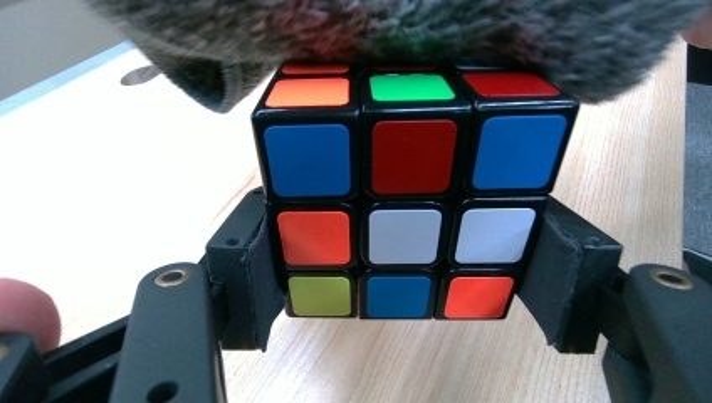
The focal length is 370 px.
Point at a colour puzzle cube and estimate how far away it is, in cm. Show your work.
Location: (412, 153)
Edge pixels: (266, 190), (547, 194)
Apparent span = sqrt((547 - 266)^2 + (194 - 190)^2) = 281 px
True span ≈ 6.0 cm
Distance = focal length * true span / apparent span = 370 * 6.0 / 281 = 7.9 cm
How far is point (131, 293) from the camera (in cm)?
21.2
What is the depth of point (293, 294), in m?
0.092
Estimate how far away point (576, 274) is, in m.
0.071
